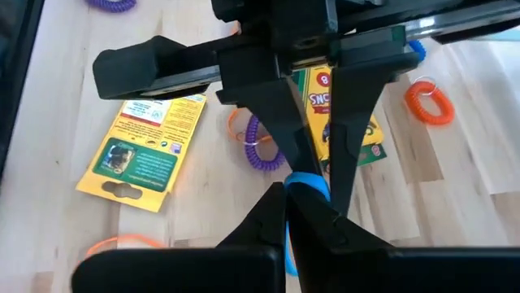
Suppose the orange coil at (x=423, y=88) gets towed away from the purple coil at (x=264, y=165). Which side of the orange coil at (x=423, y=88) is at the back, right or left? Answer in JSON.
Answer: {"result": "left"}
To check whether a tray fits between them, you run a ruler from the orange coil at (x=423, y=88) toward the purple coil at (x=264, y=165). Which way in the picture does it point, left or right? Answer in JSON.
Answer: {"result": "left"}
